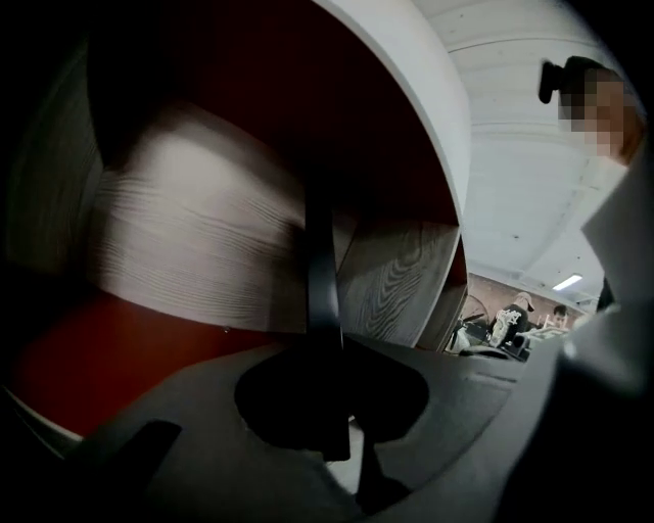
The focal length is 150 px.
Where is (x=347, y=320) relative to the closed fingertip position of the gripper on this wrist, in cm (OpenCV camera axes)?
(1.7, 2.3, 7.7)

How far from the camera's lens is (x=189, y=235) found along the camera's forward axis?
112 mm

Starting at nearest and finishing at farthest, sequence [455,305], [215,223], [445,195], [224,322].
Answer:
1. [445,195]
2. [215,223]
3. [224,322]
4. [455,305]

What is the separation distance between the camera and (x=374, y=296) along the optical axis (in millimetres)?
170

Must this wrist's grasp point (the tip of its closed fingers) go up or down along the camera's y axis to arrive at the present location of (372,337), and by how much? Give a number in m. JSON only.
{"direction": "down", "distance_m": 0.032}

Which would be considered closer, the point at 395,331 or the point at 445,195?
the point at 445,195

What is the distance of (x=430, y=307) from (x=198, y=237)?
0.729 feet

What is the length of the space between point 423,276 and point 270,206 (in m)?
0.169

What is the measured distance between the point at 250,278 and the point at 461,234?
234mm

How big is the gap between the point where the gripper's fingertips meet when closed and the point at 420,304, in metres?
0.082

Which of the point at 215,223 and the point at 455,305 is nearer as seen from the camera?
the point at 215,223

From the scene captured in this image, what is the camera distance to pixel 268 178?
0.458 feet

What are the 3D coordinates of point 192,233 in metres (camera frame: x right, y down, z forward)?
(-0.123, -0.024, 0.113)

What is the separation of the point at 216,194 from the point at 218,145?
47mm

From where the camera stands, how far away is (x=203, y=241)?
121mm

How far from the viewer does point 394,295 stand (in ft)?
0.498

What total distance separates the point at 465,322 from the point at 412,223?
7.185 feet

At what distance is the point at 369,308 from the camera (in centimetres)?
17.0

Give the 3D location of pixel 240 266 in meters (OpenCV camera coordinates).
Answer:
(-0.090, 0.006, 0.147)

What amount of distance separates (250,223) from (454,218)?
0.637 feet

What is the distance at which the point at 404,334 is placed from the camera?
0.432 ft

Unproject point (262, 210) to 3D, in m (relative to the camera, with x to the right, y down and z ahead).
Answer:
(-0.067, -0.050, 0.145)

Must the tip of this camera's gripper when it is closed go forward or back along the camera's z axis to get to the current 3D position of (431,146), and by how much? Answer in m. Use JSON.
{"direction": "back", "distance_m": 0.044}

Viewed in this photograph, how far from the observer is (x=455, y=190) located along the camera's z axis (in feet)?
0.315

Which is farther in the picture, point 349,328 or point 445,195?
point 349,328

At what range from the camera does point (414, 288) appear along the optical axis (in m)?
0.139

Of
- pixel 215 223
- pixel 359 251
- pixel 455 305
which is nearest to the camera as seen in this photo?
pixel 215 223
